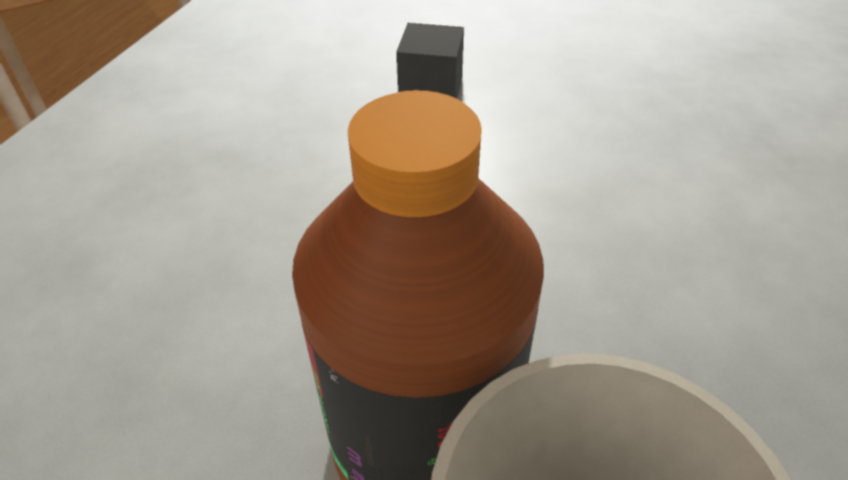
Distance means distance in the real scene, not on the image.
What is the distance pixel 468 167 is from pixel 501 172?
0.706 ft

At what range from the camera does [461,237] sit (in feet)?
0.509

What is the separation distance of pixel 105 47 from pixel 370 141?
193.0cm

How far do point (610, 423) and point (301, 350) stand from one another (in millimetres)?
142

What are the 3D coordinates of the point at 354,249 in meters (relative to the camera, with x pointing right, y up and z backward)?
(-0.016, -0.002, -0.158)

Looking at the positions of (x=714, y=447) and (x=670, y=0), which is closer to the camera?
(x=714, y=447)

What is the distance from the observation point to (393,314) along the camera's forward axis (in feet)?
0.512

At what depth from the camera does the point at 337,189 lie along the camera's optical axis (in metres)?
0.350

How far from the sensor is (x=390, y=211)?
0.149 meters

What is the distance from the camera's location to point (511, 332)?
0.537 ft

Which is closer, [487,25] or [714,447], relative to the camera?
[714,447]

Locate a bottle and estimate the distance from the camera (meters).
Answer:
[412,287], 0.154 meters

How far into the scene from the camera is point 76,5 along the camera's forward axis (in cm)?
197.8

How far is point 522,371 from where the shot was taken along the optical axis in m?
0.166

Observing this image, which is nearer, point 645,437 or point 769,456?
point 769,456

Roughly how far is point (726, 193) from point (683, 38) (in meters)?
0.157

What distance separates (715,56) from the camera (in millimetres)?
436

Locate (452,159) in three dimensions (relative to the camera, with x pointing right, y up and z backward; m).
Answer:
(0.006, 0.017, -0.142)
